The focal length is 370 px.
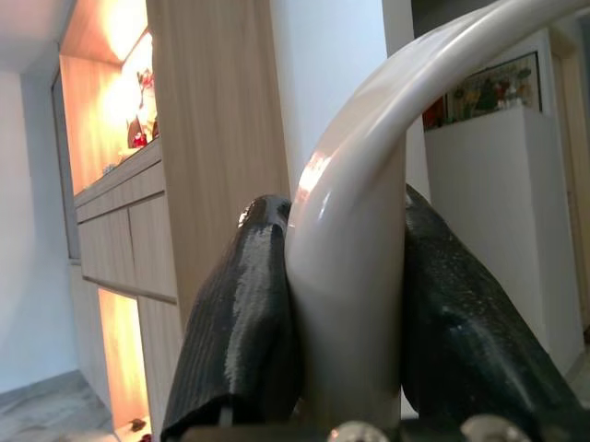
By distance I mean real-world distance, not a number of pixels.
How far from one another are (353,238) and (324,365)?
2.3cm

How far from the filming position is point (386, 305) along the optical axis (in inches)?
2.45

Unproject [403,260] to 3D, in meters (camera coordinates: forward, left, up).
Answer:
(0.064, -0.018, -0.007)

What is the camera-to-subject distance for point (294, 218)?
63 millimetres

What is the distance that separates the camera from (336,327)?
0.202 feet

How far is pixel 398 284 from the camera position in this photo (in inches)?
2.46

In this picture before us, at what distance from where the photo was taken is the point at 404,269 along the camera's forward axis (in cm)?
6.4

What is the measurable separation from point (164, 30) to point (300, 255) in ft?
3.746

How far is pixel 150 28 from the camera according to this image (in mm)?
1000

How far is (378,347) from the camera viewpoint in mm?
64

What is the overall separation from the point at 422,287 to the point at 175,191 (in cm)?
101.3

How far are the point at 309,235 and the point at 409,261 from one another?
0.061 feet

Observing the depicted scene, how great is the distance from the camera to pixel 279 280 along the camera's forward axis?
0.061m

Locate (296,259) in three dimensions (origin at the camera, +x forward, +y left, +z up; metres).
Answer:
(0.062, 0.000, -0.007)

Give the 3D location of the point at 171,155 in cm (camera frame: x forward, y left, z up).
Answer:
(100.9, 33.8, 16.5)

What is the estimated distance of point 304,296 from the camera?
0.062 metres
